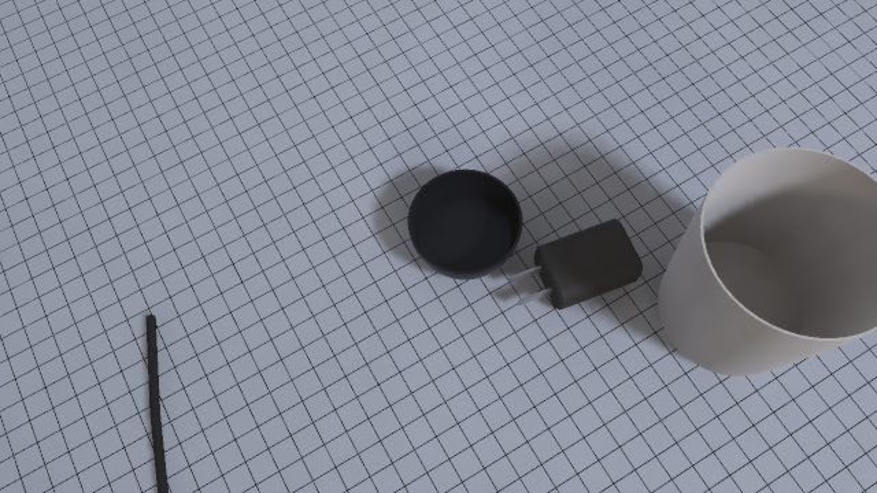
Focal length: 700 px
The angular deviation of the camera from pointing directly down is 23°.
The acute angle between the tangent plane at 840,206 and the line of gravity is 3°.
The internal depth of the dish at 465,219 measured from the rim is 18 mm.
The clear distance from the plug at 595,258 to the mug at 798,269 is 11 mm.
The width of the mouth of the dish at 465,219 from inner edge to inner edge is 56 mm.
